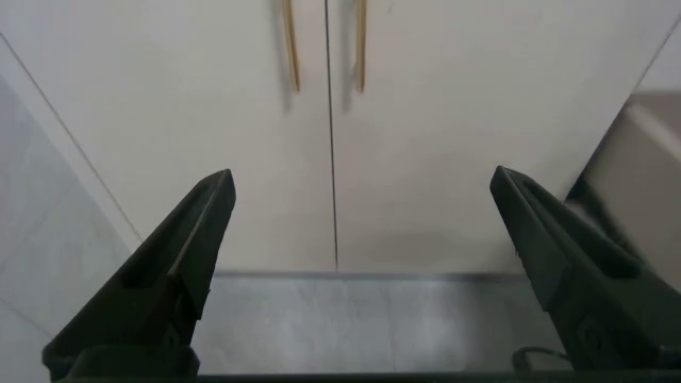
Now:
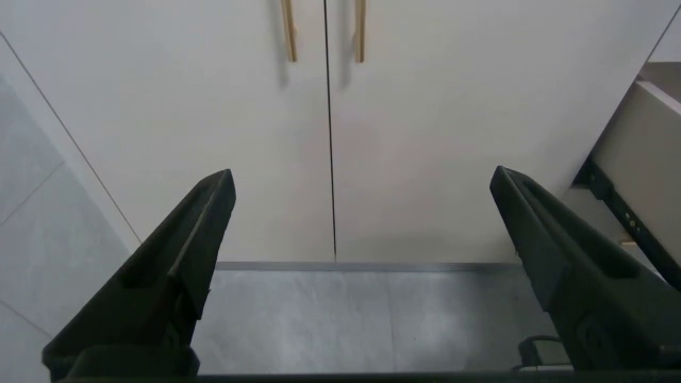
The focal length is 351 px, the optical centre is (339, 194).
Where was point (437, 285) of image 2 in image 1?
[436, 293]
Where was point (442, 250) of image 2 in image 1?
[440, 260]
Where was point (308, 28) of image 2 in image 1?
[311, 55]
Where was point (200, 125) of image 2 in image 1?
[207, 143]
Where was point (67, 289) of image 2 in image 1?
[79, 299]
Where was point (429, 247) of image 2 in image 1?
[427, 257]
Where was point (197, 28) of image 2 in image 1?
[206, 55]
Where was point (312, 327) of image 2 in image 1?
[313, 333]
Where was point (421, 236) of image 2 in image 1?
[420, 247]
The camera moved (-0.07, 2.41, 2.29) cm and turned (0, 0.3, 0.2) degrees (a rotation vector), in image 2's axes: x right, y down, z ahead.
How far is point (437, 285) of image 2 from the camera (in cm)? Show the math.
Match in image 1: (436, 293)
Lens distortion: small
Corrected for the turn = (436, 293) rotated by (0, -0.3, -0.2) degrees = (434, 293)
Parallax in y = 293 - 285 = 8 px, too small to triangulate
Estimated depth: about 86.8 cm
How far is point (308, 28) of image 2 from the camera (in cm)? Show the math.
Match in image 1: (311, 55)
Lens distortion: small
Corrected for the turn = (311, 55) rotated by (0, -0.3, -0.2) degrees = (309, 55)
Parallax in y = 55 - 28 = 27 px
Pixels from centre = 55 - 194 = -139 px
Depth = (focal length * move down - pixels from centre * move ahead) / parallax = (351 * 2.41 - (-139) * 2.29) / 27 = (845.91 - (-318.31)) / 27 = 1164.22 / 27 = 43.1 cm
